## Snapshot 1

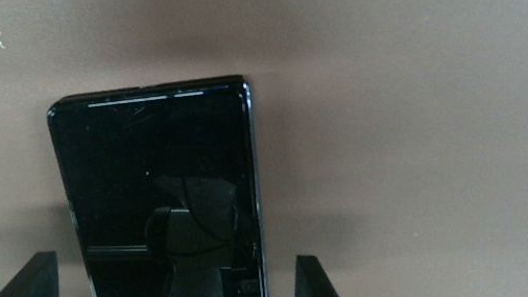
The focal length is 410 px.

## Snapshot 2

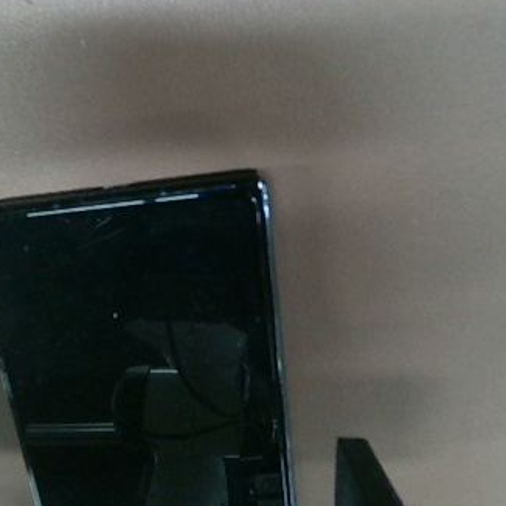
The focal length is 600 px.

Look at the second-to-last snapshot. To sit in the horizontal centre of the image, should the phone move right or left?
Right
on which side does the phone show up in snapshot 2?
Left
